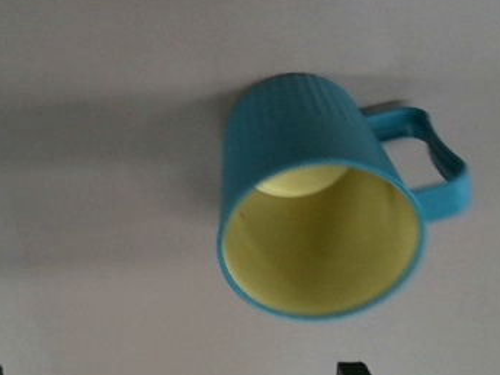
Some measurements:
If the cup and the handle swapped places, which way would the handle have to move across the image, left or right?
1) right
2) left
2
To grab the handle from the side while staying clear of the cup, approach from its left or right side, camera's view?
1) left
2) right
2
